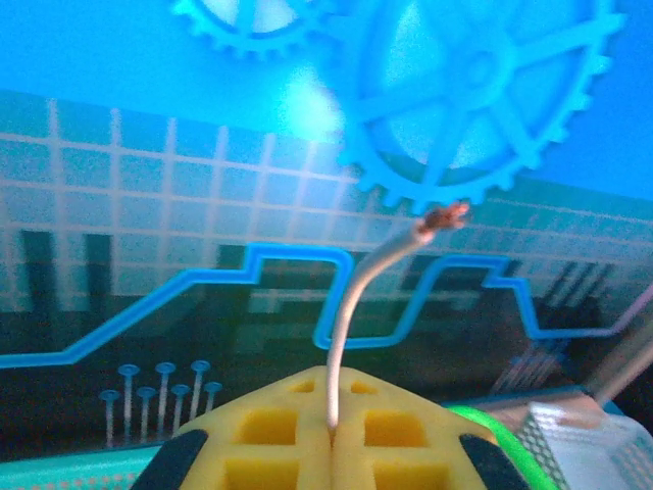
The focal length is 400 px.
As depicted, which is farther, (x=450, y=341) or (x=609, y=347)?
(x=609, y=347)

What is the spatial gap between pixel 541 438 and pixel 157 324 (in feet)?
1.764

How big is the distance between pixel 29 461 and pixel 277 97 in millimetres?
373

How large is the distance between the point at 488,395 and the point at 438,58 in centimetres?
61.6

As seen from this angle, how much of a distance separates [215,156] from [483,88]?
9.57 inches

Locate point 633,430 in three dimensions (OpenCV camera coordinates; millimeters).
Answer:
(489, 296, 628)

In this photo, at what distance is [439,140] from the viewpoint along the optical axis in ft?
1.225

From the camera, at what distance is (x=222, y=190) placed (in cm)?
33.6

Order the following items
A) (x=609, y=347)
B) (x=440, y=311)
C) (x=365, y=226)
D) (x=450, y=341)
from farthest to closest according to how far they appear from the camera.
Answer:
(x=609, y=347)
(x=450, y=341)
(x=440, y=311)
(x=365, y=226)

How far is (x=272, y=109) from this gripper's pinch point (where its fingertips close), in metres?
0.261

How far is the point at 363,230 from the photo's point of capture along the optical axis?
40.8 cm

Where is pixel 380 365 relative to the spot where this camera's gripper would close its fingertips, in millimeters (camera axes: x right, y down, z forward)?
(74, 136, 465)

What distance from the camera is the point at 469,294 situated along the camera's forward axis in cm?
52.7

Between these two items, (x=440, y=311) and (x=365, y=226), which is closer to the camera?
(x=365, y=226)

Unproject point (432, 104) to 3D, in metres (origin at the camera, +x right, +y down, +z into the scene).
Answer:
(0.093, -0.124, 0.350)

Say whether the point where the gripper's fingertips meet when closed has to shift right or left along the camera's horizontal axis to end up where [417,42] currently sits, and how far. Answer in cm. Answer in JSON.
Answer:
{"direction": "right", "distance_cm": 7.2}

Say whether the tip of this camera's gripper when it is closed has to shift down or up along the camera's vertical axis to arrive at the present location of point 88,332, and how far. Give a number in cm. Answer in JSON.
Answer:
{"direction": "down", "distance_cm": 4.9}

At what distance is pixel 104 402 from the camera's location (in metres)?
0.433

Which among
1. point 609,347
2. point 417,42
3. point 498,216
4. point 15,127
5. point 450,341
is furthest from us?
point 609,347

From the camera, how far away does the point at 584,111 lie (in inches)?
15.97

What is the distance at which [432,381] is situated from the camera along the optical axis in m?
0.627

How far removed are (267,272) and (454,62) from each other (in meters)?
0.256

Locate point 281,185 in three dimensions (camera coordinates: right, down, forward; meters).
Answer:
(-0.040, -0.052, 0.349)

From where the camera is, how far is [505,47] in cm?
33.9

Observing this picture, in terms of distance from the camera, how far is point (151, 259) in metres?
0.352

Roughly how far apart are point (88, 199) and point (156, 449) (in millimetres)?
246

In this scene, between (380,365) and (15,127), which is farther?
(380,365)
